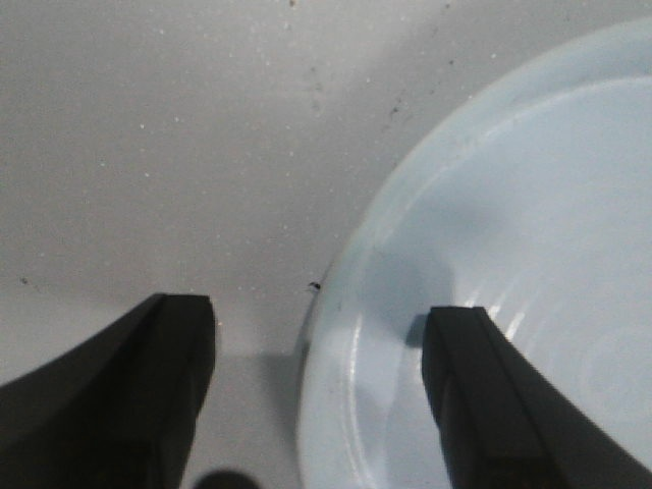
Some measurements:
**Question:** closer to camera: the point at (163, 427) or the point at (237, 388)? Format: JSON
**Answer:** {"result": "point at (163, 427)"}

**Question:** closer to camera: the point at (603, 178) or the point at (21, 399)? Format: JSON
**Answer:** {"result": "point at (21, 399)"}

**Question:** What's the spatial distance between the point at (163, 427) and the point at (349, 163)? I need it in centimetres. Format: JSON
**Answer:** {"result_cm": 7.4}

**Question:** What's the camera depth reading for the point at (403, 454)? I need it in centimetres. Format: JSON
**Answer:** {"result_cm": 14.0}

